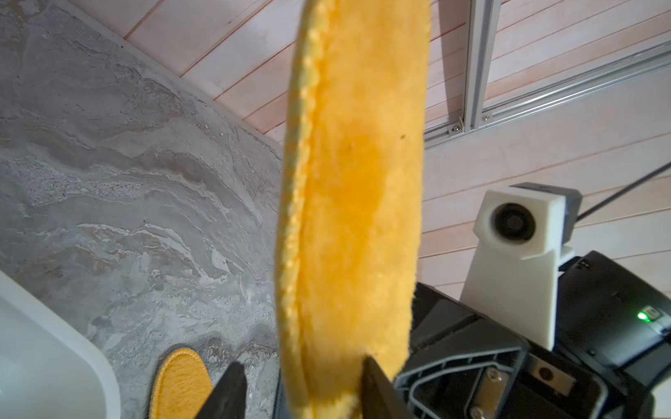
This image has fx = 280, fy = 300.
Say the depth of the point at (583, 179). Measure in centimeters. Answer in a sentence. The camera is separated from the point at (583, 179) by 61.2cm.
What distance separates the point at (476, 17) from the camera? Measure in centimeters. Answer in a sentence. The estimated depth of the point at (476, 17) from the camera is 36.4cm.
Under 6cm from the camera, the point at (501, 387)? Reply YES or NO. NO
camera-to-point at (38, 100) minus camera-to-point at (349, 92)? Measure in centimeters. Answer in a sentence. Along the optical axis, the point at (38, 100) is offset behind the point at (349, 92) by 12.3cm.
